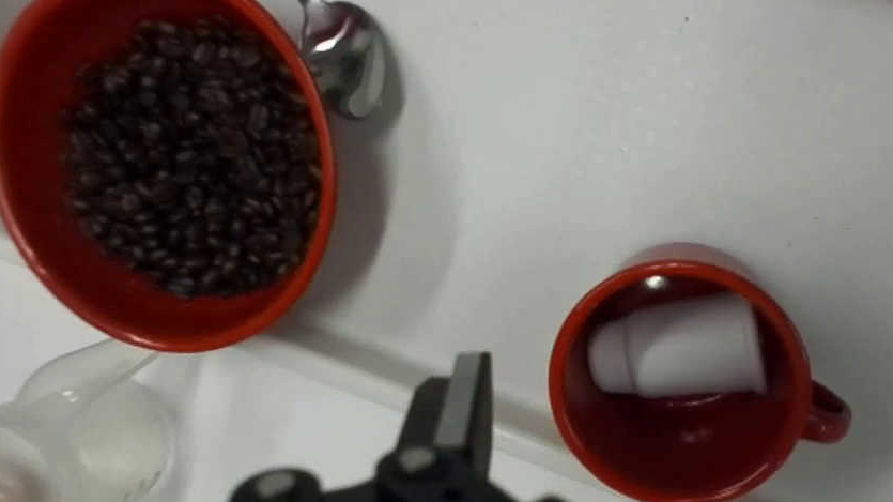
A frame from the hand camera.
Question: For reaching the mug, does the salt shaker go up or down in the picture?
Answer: Down

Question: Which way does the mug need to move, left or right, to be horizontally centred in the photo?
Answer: Left

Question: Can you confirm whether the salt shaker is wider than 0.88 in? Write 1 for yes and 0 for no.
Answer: 1

